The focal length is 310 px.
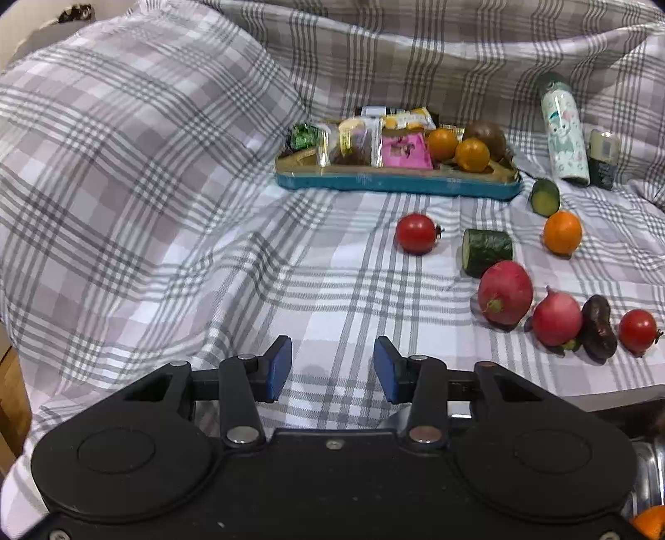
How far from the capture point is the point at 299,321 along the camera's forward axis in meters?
0.21

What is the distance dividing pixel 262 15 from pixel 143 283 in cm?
45.5

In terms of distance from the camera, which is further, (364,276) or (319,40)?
(319,40)

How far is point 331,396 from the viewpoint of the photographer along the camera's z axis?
16.4 centimetres

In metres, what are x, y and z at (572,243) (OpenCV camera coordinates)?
(0.216, -0.025, 0.222)

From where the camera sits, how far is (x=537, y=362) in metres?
0.17

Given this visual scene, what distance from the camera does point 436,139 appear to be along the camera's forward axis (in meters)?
0.31

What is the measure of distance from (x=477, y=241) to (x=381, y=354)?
0.13 meters

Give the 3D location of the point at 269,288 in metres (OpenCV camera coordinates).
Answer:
(-0.050, 0.013, 0.229)

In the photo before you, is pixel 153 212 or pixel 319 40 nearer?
pixel 153 212

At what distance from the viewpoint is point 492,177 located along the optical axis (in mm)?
299

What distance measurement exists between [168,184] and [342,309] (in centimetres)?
23.5

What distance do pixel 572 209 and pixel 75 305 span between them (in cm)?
55.4

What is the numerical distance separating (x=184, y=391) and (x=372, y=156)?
308mm

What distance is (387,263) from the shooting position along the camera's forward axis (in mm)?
245

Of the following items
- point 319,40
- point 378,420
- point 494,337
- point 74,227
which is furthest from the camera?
point 319,40

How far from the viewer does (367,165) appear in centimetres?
32.8

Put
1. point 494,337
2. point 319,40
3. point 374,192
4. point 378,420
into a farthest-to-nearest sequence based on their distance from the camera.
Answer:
1. point 319,40
2. point 374,192
3. point 494,337
4. point 378,420

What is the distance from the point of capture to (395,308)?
0.692 ft

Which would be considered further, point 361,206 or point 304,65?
point 304,65

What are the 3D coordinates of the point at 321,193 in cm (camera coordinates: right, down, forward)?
(-1.6, -8.5, 33.5)

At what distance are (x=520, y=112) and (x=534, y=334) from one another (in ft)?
1.43

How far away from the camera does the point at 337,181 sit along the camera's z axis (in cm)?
34.1
